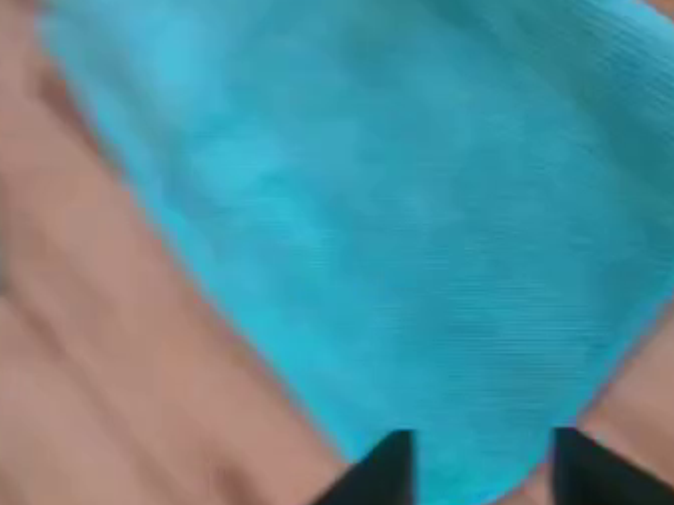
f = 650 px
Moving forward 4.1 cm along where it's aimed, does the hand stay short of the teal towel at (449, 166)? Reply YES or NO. YES
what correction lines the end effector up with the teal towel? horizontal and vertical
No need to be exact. Needs 1 cm to the left and 4 cm up to point at the teal towel.
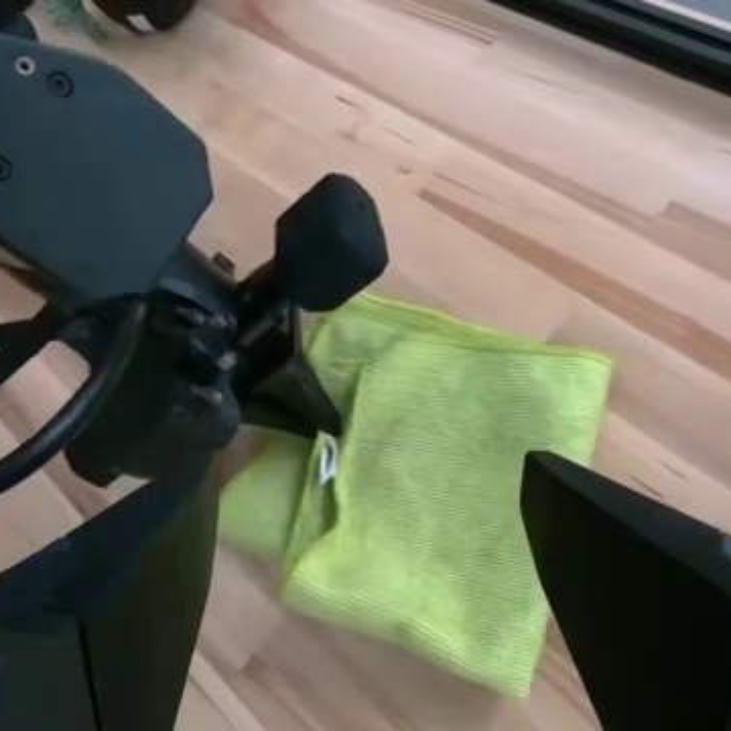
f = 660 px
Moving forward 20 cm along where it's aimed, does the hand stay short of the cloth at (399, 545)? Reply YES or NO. NO
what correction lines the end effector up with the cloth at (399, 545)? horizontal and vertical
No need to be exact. Needs 3 cm to the right and 14 cm down to point at the cloth at (399, 545).
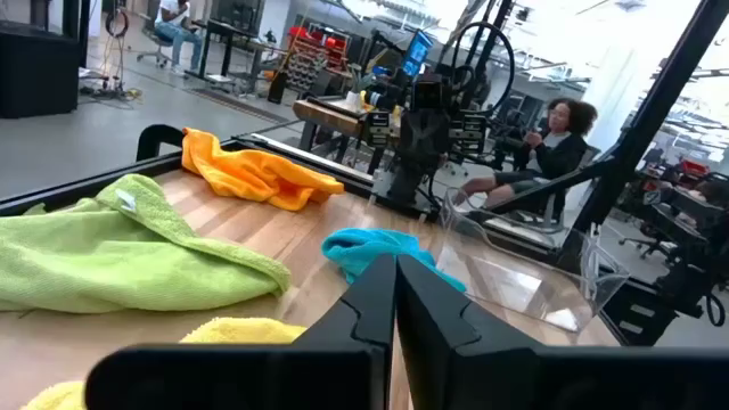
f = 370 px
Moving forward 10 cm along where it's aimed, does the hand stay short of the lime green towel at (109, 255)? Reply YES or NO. YES
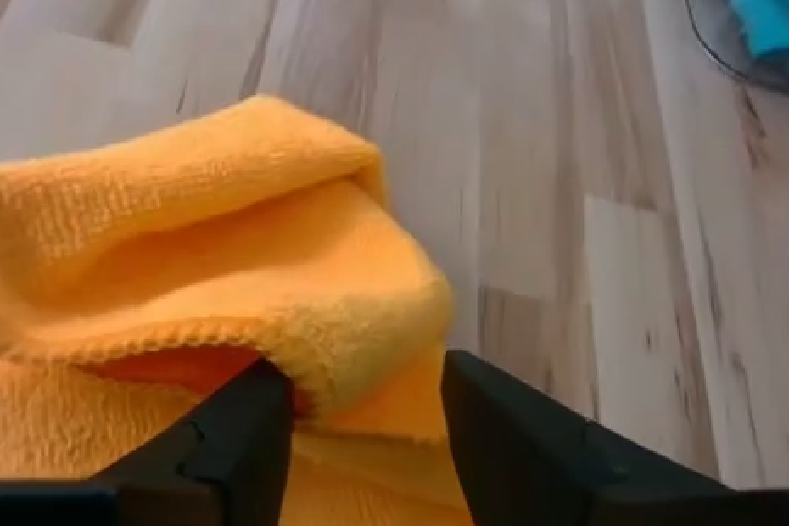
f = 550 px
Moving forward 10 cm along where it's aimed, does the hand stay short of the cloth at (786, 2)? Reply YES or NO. YES
